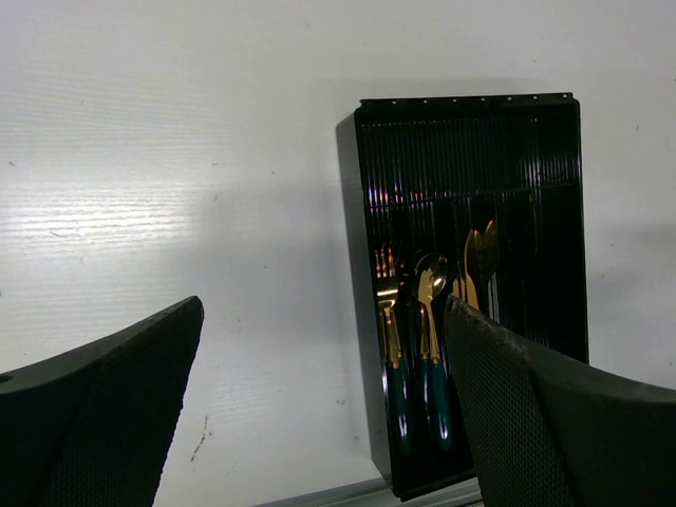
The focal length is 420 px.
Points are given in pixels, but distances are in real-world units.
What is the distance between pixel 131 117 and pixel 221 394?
0.231 metres

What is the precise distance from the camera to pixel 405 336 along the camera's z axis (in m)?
0.381

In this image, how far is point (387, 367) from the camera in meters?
0.337

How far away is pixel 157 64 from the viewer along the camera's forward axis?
0.312 metres

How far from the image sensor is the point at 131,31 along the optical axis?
304 millimetres

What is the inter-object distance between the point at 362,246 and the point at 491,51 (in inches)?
9.24

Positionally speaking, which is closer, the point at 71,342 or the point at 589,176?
the point at 71,342

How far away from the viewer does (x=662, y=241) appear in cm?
48.4

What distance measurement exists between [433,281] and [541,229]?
0.124m

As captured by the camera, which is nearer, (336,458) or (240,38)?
(240,38)

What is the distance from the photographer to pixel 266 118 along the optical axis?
0.339m

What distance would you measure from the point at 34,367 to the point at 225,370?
0.271m

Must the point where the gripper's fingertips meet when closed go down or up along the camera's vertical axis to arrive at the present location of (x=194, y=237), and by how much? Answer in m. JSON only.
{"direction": "up", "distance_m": 0.033}

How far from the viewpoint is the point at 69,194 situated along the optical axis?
302mm

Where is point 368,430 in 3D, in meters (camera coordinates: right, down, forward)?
(0.028, 0.163, 0.389)

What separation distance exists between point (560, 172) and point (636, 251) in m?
0.171

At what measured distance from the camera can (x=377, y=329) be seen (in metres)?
0.323

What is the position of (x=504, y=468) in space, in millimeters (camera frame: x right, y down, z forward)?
(37, 47, 92)

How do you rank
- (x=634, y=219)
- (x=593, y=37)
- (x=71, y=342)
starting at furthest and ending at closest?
1. (x=634, y=219)
2. (x=593, y=37)
3. (x=71, y=342)

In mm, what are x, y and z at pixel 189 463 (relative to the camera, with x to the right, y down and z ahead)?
(-124, 172, 345)

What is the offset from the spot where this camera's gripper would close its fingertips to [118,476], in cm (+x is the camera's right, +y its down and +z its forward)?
(-4.3, 3.2, -5.8)

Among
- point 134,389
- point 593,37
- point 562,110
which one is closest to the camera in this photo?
point 134,389

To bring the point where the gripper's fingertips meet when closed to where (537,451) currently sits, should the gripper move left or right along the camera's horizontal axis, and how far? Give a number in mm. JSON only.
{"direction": "right", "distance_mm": 43}

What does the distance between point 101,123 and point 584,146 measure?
0.458 m

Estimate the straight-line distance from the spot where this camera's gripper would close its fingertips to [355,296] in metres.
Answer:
0.225

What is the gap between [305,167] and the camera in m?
0.352
